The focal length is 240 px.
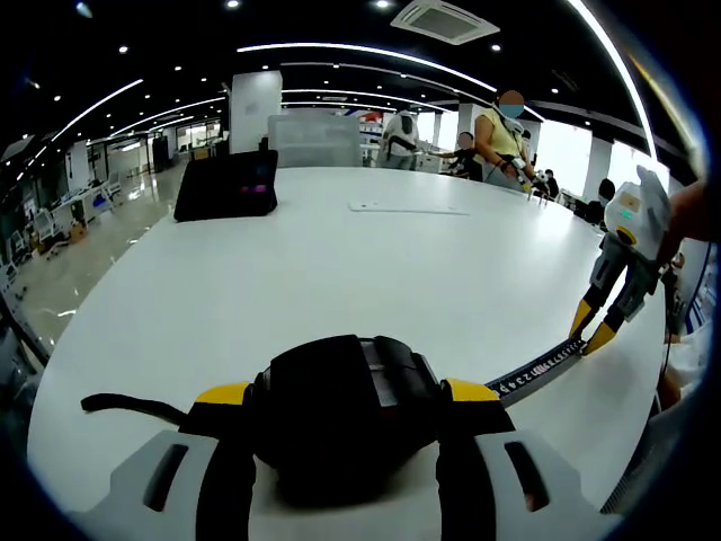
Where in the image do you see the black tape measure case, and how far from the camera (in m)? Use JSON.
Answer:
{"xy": [344, 406], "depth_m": 0.068}

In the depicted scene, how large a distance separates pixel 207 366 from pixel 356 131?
4.055 ft

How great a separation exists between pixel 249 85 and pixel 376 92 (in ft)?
11.47

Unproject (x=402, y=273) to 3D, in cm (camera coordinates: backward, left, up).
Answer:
(-29.8, -6.1, 0.3)

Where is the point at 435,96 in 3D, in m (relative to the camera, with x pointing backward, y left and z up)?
(-5.013, -2.273, 5.027)

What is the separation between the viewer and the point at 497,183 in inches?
49.86

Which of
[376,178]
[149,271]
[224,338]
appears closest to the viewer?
[224,338]

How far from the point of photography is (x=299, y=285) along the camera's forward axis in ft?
0.86

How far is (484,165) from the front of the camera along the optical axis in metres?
1.26

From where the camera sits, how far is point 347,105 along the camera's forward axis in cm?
542.0

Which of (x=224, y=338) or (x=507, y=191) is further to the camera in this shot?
(x=507, y=191)

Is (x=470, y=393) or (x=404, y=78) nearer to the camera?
(x=470, y=393)

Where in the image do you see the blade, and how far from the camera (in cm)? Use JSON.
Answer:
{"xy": [535, 371], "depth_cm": 15.5}

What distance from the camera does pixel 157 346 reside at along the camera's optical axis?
0.16 m

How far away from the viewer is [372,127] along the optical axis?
5.17 meters

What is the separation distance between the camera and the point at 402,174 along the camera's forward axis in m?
1.02

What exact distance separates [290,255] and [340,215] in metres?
0.18

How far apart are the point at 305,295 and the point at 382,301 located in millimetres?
81

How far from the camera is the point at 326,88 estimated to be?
501.7cm
